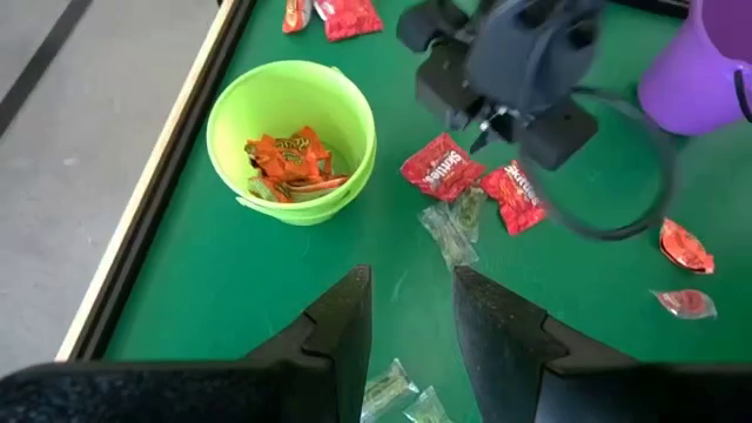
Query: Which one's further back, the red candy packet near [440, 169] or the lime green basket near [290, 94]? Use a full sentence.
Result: Measured from the camera, the farther of the red candy packet near [440, 169] and the lime green basket near [290, 94] is the red candy packet.
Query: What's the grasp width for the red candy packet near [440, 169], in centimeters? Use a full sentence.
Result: The physical width of the red candy packet near [440, 169] comes out to 7.0 cm.
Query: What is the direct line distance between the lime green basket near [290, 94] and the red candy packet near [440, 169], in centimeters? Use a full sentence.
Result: A straight line from the lime green basket near [290, 94] to the red candy packet near [440, 169] would be 18.9 cm long.
